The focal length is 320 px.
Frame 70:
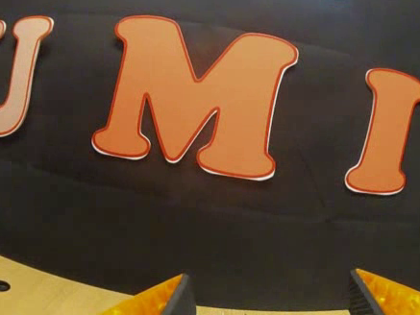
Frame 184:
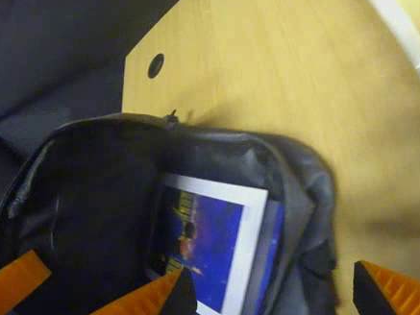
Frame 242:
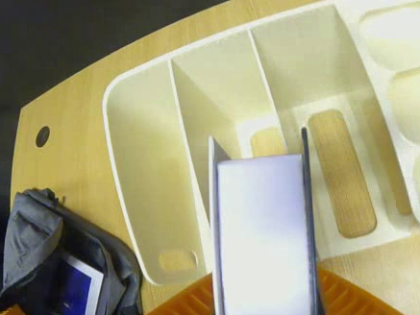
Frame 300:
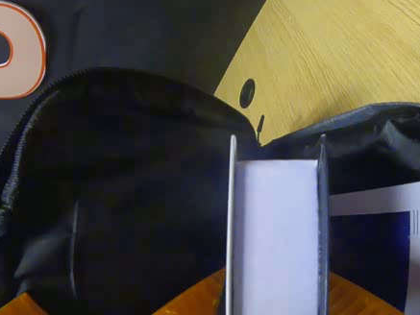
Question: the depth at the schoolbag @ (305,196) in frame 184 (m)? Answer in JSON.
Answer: {"estimate_m": 0.242}

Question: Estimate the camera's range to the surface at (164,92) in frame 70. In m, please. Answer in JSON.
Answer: {"estimate_m": 0.591}

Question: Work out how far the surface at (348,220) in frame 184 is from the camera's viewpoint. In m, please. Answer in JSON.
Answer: {"estimate_m": 0.241}

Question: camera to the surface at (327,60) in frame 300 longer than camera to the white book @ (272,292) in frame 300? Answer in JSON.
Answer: {"estimate": true}

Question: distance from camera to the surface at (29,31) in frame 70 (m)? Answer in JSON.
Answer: {"estimate_m": 0.580}

